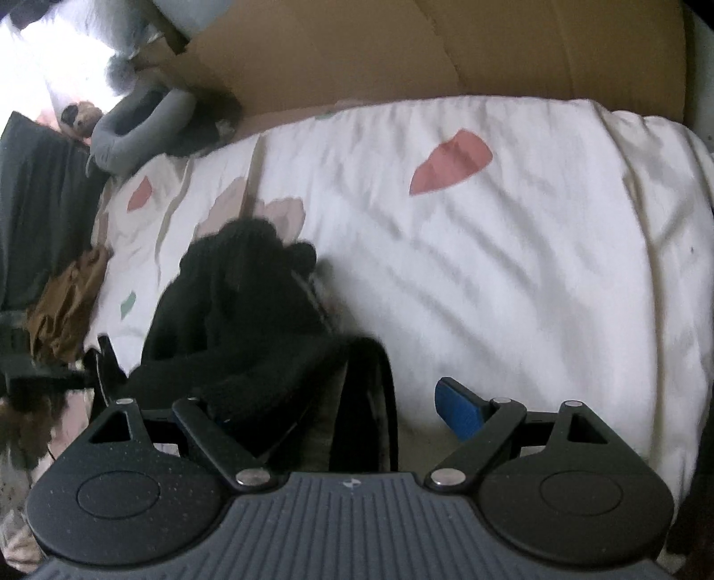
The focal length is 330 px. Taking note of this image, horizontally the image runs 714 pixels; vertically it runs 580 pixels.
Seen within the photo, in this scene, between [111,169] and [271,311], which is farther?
[111,169]

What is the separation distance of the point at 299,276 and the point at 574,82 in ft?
0.931

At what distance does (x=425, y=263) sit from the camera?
209mm

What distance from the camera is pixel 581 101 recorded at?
18.3cm

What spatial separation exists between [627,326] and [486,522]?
136 mm

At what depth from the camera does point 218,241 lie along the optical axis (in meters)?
0.232

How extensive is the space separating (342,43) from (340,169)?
184 mm

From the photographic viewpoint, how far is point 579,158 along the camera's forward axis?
17.2 centimetres

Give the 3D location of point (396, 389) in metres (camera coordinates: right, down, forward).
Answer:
(0.023, 0.048, 0.180)

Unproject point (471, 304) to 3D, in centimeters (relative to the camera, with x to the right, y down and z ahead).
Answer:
(6.7, 0.1, 18.1)

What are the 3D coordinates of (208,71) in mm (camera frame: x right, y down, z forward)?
(-305, -486, 521)

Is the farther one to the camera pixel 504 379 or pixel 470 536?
pixel 504 379

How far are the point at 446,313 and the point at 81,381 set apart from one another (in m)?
0.380

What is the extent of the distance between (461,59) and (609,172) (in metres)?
0.193

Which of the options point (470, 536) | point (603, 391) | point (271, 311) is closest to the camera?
point (470, 536)

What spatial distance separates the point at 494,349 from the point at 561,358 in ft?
0.121

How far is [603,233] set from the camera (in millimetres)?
147

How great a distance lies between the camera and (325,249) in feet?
0.846

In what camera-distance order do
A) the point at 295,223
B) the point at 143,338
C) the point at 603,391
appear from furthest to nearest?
1. the point at 143,338
2. the point at 295,223
3. the point at 603,391

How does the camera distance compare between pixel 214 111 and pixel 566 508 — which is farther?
pixel 214 111

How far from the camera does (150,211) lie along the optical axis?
0.512 meters

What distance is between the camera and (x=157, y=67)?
1.737ft

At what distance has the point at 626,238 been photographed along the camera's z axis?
0.133m
